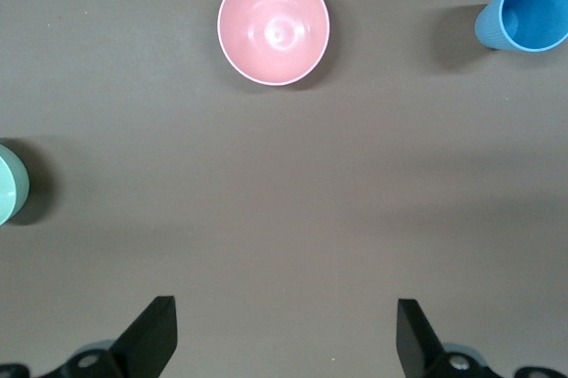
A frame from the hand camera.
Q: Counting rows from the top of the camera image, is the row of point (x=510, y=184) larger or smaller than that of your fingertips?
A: smaller
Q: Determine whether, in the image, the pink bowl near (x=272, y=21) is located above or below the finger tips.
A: above
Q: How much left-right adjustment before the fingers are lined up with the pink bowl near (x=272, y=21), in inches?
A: left 1.6 in
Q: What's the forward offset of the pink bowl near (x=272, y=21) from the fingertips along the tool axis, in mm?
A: 353 mm
